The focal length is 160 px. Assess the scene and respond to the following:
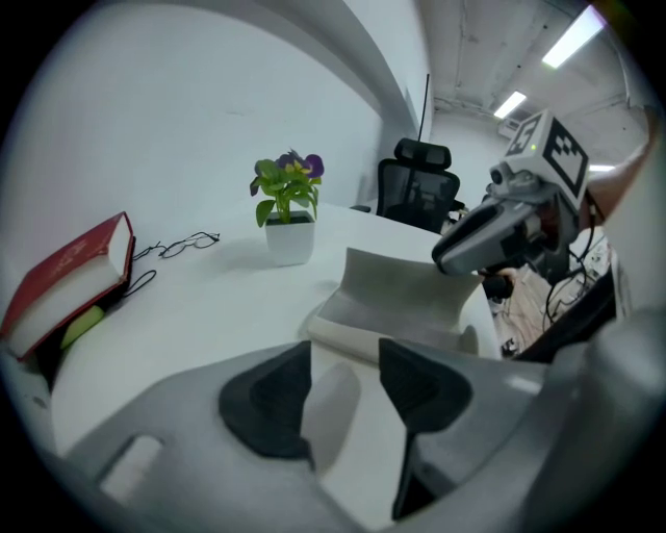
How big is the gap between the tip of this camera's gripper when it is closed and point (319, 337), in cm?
3.2

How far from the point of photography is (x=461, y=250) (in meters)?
0.11

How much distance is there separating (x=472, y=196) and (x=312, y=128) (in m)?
2.77

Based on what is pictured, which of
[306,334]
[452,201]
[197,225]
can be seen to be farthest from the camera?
[452,201]

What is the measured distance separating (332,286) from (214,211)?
0.36 meters

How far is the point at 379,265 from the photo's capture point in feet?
0.55

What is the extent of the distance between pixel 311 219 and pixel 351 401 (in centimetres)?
20.6

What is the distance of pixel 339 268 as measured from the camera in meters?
0.23

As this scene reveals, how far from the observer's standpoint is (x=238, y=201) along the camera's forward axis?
0.37m

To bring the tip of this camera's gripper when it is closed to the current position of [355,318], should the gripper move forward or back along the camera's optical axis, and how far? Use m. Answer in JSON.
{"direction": "forward", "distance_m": 0.048}

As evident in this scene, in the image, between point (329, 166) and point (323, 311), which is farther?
point (329, 166)

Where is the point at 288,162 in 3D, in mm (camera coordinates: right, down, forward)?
(-59, -121, 163)

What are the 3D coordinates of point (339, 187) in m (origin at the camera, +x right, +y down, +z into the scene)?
(0.005, -0.399, 0.769)

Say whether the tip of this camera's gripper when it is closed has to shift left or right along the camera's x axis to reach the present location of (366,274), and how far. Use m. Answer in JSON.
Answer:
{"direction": "right", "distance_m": 0.024}

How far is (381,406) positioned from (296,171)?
0.24 m

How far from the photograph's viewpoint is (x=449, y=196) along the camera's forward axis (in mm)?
757

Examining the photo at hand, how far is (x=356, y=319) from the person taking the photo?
0.16 metres

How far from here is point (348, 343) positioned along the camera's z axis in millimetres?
121

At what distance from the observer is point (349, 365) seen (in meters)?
0.12

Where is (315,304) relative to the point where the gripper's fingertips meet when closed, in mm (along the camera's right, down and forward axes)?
(-33, -9, 60)

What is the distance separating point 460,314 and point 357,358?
14.4 cm

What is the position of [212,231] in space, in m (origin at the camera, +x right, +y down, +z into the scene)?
(-0.286, -0.074, 0.297)

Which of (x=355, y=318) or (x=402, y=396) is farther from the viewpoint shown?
(x=355, y=318)

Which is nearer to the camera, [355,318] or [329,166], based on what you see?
[355,318]

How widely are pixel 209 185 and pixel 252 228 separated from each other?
6.06 inches

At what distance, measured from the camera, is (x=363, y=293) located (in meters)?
0.18

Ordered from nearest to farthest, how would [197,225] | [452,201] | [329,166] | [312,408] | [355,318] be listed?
1. [312,408]
2. [355,318]
3. [197,225]
4. [329,166]
5. [452,201]
